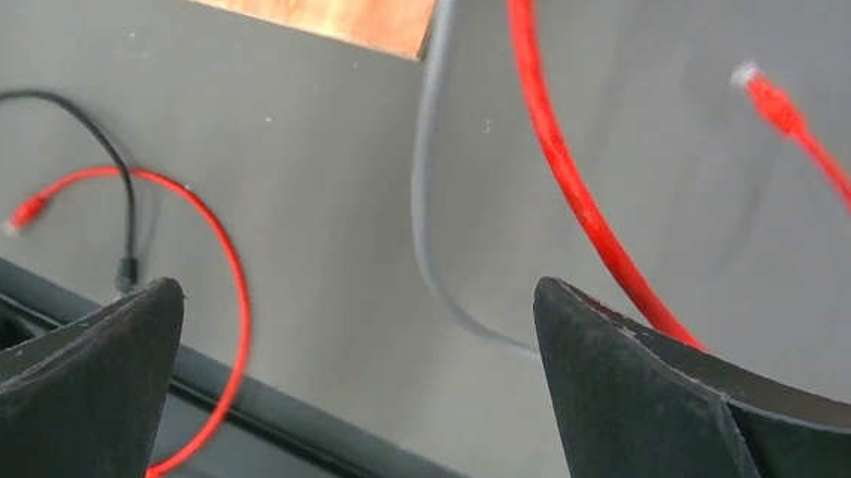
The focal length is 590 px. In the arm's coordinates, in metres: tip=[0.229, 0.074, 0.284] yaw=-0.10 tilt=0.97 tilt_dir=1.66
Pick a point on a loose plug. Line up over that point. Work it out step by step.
Loose plug: pixel (769, 100)
Going straight down, the gripper lands at: (462, 265)
Gap right in the picture ≈ 0.197 m
Gap up in the picture ≈ 0.107 m
Picture right, in the arm's axes = (cos(yaw), sin(yaw)) = (cos(-0.10), sin(-0.10)) = (0.995, -0.100)
Picture up, in the arm's axes = (-sin(yaw), cos(yaw)) = (0.100, 0.995)
Move = gap right × picture right + gap up × picture up = 0.197 × (0.995, -0.100) + 0.107 × (0.100, 0.995) = (0.207, 0.087) m
Goal = tip + move = (0.229, 0.074) + (0.207, 0.087) = (0.436, 0.161) m
Length of the move = √(0.207² + 0.087²) = 0.225 m
Lined up before the move (within 0.02 m)? 0.225 ≥ 0.02, so no
